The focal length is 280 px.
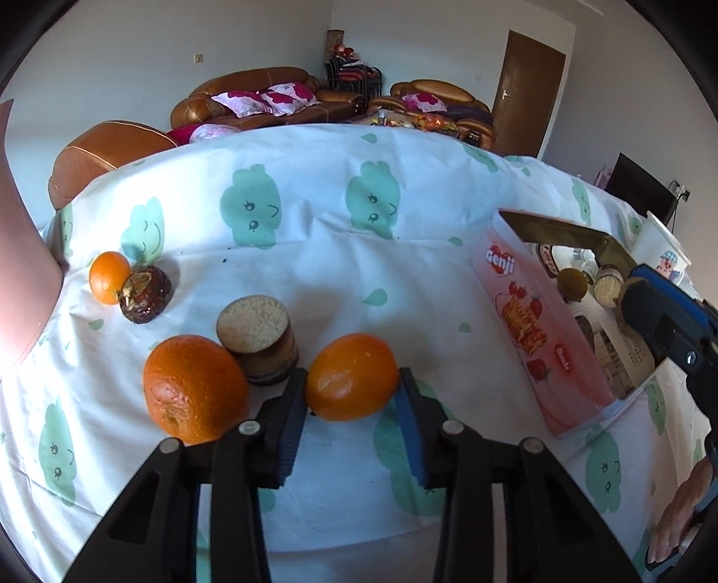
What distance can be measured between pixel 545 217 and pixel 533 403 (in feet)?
0.479

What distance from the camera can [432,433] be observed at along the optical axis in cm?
7.5

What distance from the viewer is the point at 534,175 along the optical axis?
0.220 m

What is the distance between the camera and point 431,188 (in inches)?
7.97

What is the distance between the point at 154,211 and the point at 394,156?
0.197 meters

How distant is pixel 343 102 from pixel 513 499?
3.438 m

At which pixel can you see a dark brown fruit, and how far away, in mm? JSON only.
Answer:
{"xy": [145, 293], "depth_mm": 128}

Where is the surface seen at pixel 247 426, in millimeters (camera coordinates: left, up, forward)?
(33, -38, 76)

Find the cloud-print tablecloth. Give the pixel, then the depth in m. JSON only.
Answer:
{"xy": [314, 215], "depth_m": 0.191}

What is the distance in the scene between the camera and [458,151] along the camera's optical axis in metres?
0.204

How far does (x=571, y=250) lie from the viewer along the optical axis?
0.211 metres

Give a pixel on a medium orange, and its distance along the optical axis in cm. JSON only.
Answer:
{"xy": [352, 376], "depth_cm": 9.7}

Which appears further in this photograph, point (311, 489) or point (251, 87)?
point (251, 87)

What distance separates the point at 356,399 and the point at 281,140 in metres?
0.193

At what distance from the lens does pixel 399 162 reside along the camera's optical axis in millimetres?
196

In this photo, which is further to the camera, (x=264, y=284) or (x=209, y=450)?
(x=264, y=284)

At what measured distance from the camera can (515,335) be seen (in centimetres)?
14.7

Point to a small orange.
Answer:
[107, 277]

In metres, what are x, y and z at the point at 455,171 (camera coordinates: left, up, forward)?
(-0.089, 0.116, 0.201)

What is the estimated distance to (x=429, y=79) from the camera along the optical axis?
270.2 centimetres

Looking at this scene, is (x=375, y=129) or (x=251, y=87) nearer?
(x=375, y=129)
